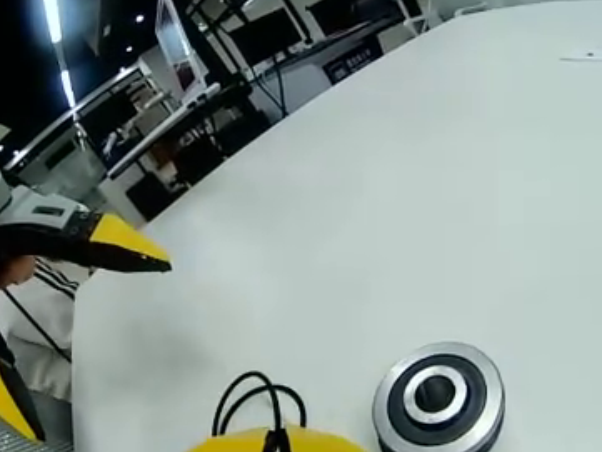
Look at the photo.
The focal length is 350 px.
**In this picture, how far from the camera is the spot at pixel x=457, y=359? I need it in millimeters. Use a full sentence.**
The distance between the camera and the spot at pixel x=457, y=359 comes out to 99 mm.

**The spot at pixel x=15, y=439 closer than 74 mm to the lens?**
No

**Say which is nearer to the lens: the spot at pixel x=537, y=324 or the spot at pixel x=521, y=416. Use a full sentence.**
Of the spot at pixel x=537, y=324 and the spot at pixel x=521, y=416, nearest the camera position is the spot at pixel x=521, y=416.

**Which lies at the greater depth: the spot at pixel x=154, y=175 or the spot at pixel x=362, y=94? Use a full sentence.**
Between the spot at pixel x=154, y=175 and the spot at pixel x=362, y=94, the object deeper in the scene is the spot at pixel x=154, y=175.

